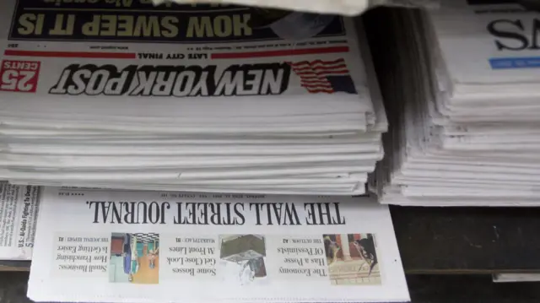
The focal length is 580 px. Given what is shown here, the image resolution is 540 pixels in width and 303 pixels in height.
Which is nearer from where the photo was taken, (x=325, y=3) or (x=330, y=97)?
(x=325, y=3)

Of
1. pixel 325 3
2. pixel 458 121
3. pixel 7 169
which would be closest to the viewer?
pixel 325 3

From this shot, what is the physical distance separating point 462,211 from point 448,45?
194 mm

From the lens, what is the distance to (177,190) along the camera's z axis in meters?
0.47

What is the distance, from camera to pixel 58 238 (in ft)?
1.55

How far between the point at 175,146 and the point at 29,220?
0.52ft

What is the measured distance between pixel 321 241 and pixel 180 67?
0.60 feet

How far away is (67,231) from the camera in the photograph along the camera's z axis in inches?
18.8

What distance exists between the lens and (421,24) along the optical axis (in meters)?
0.43

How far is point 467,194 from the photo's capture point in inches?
18.0

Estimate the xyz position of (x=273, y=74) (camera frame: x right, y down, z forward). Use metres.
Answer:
(0.00, -0.06, 0.45)

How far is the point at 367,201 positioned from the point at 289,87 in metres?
0.14

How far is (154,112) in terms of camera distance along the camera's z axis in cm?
42

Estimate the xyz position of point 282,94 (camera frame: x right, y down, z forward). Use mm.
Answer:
(9, -42, 428)

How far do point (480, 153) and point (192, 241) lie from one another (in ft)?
0.77

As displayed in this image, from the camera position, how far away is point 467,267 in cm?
48

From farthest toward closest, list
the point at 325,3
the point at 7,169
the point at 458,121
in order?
the point at 7,169, the point at 458,121, the point at 325,3

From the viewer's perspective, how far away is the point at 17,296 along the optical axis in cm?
51

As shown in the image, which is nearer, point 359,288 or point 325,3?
point 325,3

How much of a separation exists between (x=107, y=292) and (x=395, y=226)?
0.24 meters

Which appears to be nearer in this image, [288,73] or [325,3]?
[325,3]

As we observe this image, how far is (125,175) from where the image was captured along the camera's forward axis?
0.44 metres

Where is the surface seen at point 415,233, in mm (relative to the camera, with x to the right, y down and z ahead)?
(125, 70, 496)
